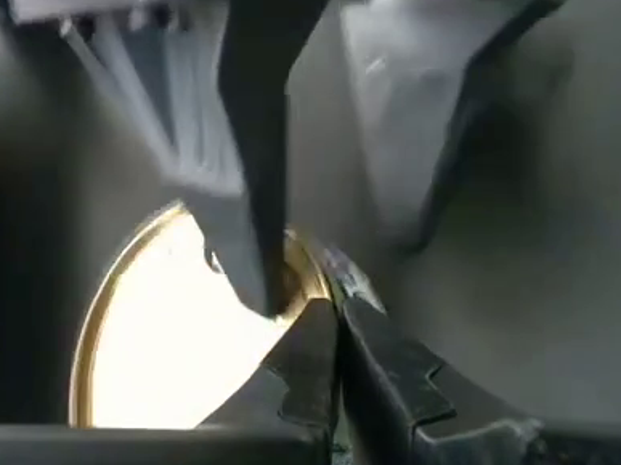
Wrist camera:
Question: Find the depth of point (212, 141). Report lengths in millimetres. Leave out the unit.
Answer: 96

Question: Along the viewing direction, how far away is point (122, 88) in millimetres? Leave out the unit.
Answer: 104

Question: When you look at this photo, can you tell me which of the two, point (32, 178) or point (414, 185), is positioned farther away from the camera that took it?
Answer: point (32, 178)

